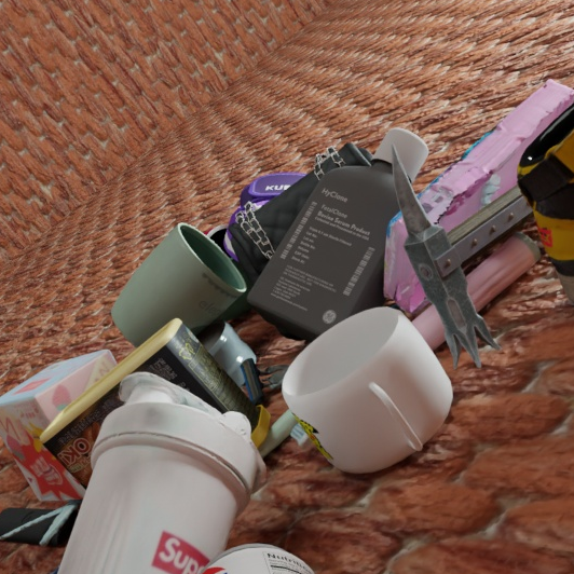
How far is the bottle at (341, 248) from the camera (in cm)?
74.8
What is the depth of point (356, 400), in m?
0.577
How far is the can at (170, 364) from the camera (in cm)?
71.2
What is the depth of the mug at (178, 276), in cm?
90.7
